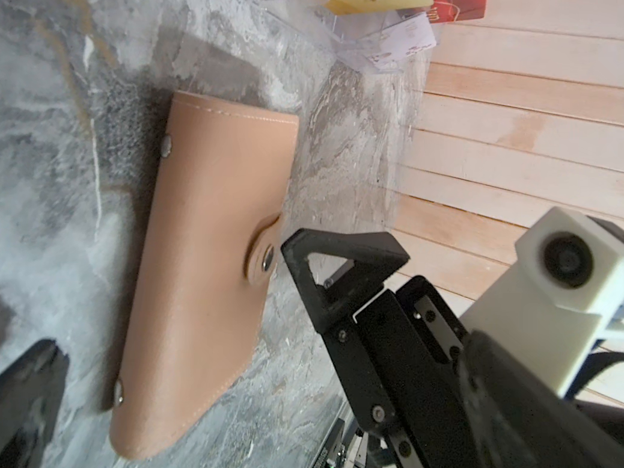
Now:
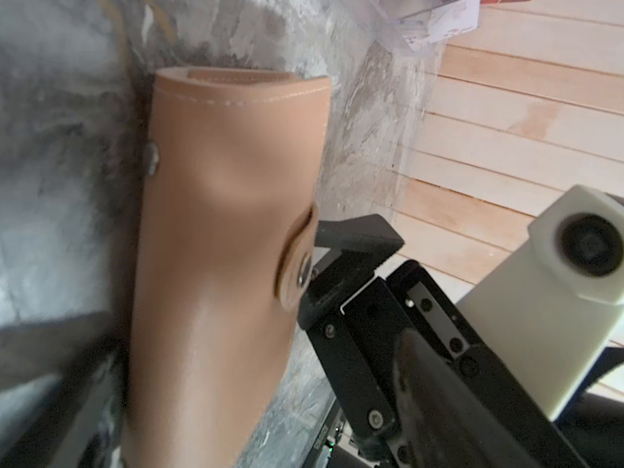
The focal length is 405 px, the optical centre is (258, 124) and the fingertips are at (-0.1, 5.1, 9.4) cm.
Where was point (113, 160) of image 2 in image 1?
[62, 165]
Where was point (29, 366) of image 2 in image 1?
out of view
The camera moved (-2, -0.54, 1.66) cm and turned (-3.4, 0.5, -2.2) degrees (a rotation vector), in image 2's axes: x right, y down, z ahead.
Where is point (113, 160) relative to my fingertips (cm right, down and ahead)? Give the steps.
Match in image 1: (62, 165)
Lens distortion: small
Corrected for the turn = (62, 165) rotated by (3.4, -0.5, 2.2) degrees = (57, 133)
Shift in x = 57 - 113 = -56 px
Pixels from centre = 57 - 258 = -201 px
Depth = (focal length * move right - pixels from centre * move ahead) / shift = (405 * (-2) - (-201) * 1.66) / (-56) = (-810 - (-333.66)) / (-56) = -476.34 / (-56) = 8.5 cm
Right of the camera = (x - centre x) * depth / focal length = (113 - 258) * 8.5 / 405 = -3.0 cm
Down from the camera = (y - centre y) * depth / focal length = (160 - 124) * 8.5 / 405 = 0.8 cm
From the fingertips = (right, down, depth) - fingertips = (-3.0, 0.8, 8.5) - (-0.1, 5.1, 9.4) = (-2.9, -4.3, -0.9) cm
Between the fingers? no
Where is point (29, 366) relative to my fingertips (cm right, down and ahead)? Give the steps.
Match in image 1: out of view, so can't triangulate
Estimated depth ~ 7.9 cm
Right of the camera ~ -4.5 cm
Down from the camera ~ 4.4 cm
From the fingertips = (right, down, depth) - fingertips = (-4.5, 4.4, 7.9) - (-0.1, 5.1, 9.4) = (-4.4, -0.7, -1.5) cm
Between the fingers? maybe
